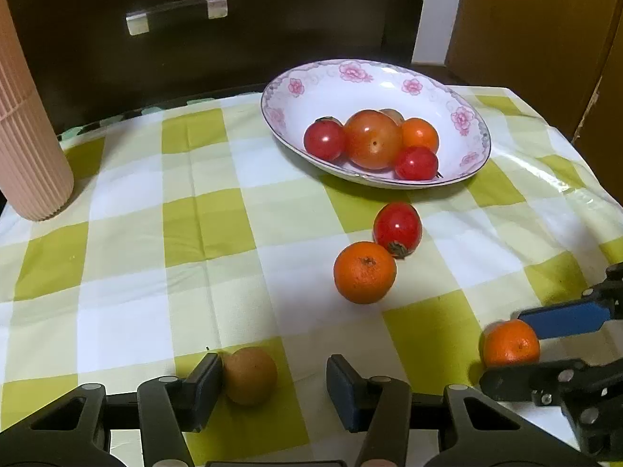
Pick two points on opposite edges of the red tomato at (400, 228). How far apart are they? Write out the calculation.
True size ≈ 3.0 cm
Edges: (378, 212), (419, 243)
Size in the image = √((419 − 378)² + (243 − 212)²) = 51 px
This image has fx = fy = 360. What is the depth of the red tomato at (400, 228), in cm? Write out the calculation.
Depth = focal length × true size / size in the image = 360 × 3.0 / 51 = 21.2 cm
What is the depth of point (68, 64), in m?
0.249
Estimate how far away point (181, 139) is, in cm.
27.6
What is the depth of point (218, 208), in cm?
23.2
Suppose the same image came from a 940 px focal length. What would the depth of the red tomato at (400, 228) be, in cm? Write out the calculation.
Depth = focal length × true size / size in the image = 940 × 3.0 / 51 = 55.3 cm
